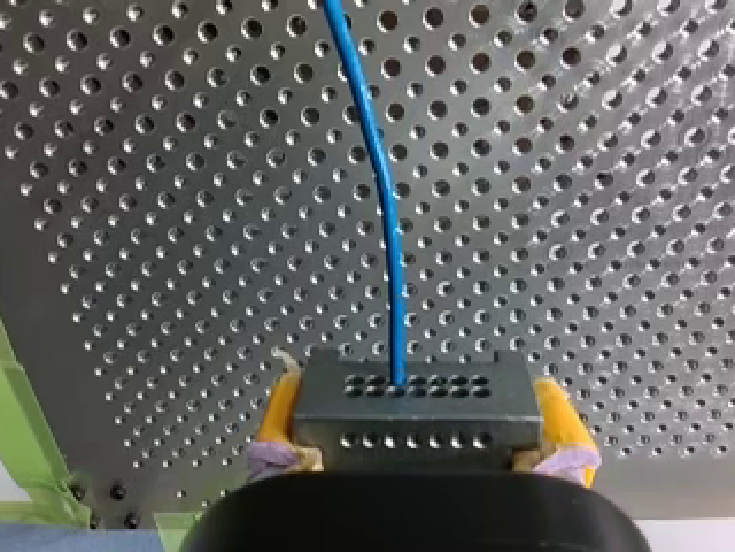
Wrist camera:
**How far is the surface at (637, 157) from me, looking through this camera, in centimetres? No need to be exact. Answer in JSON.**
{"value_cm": 33}

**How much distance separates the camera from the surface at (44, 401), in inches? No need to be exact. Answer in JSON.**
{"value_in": 18}

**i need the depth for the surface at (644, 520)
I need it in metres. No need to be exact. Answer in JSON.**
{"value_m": 0.47}

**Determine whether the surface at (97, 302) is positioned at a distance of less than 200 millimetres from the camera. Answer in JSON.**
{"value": false}

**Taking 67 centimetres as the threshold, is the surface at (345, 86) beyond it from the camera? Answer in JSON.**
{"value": false}

